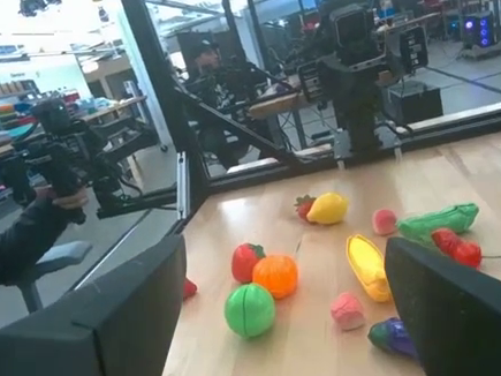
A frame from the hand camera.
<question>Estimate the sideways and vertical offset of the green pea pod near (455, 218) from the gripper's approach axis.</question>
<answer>Right by 21.0 cm, down by 11.4 cm.</answer>
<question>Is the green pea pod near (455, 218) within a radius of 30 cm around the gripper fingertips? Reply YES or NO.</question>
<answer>NO.</answer>
